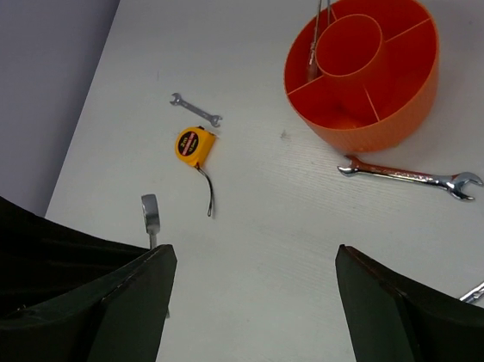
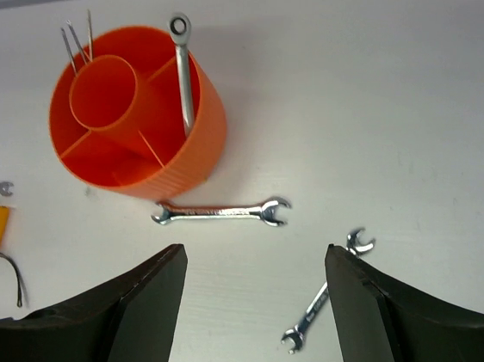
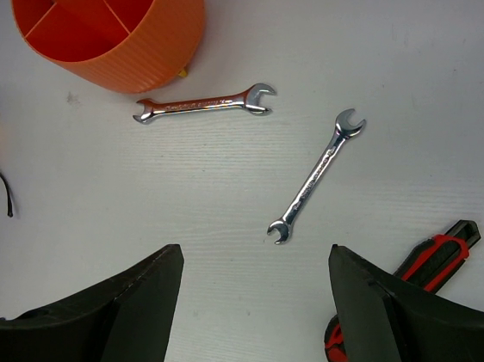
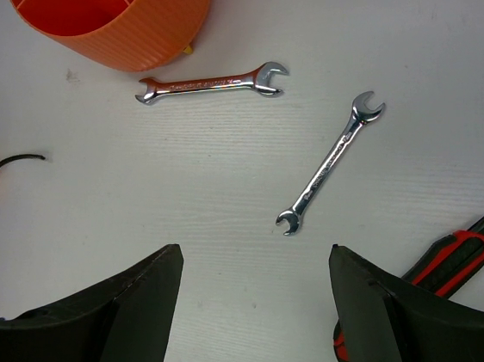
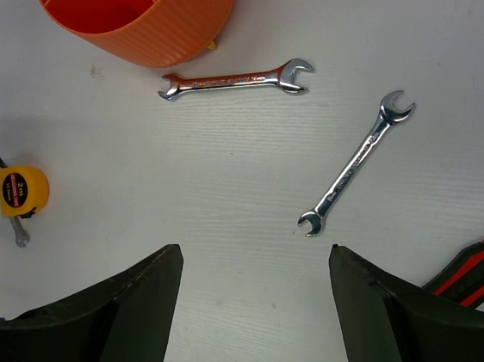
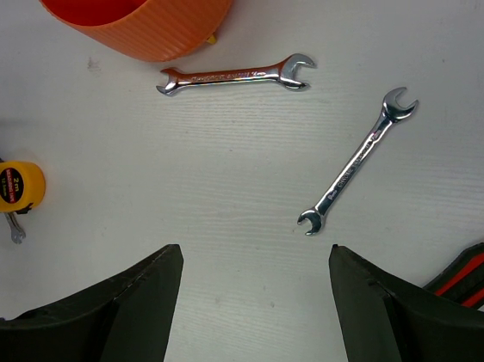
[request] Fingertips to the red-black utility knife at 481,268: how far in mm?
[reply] 176
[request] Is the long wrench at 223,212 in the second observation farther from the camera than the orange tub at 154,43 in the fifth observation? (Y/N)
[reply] Y
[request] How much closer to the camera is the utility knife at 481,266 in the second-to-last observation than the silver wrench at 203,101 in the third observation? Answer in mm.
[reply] 101
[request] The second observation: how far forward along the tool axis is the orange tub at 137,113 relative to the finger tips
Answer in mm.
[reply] 146
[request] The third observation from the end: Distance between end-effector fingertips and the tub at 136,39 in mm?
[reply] 201
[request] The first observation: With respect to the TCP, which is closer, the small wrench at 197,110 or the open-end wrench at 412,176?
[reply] open-end wrench
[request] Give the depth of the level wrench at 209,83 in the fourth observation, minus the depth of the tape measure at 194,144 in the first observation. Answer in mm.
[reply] -195
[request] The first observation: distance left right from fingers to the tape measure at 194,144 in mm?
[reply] left: 89
